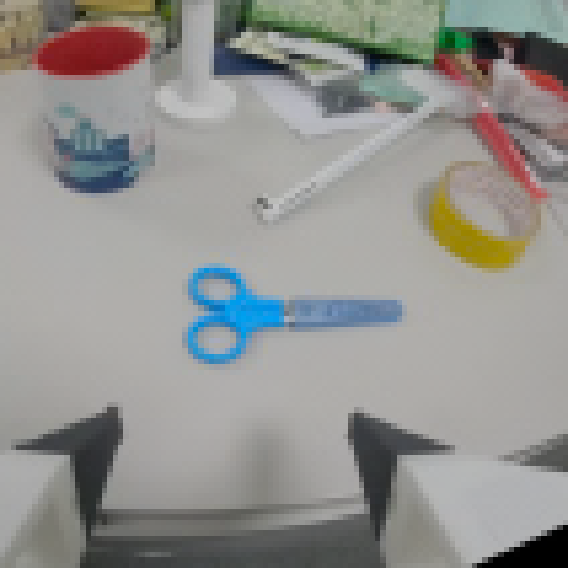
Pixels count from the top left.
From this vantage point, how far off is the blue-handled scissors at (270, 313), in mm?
In camera coordinates, the blue-handled scissors at (270, 313) have a depth of 264 millimetres.

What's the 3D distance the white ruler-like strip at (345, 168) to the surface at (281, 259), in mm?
Straight-line distance, the white ruler-like strip at (345, 168) to the surface at (281, 259): 92 millimetres.

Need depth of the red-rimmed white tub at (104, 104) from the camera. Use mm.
The depth at the red-rimmed white tub at (104, 104) is 252 millimetres.

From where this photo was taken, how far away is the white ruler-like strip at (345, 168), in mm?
From the viewpoint of this photo, the white ruler-like strip at (345, 168) is 338 millimetres away.

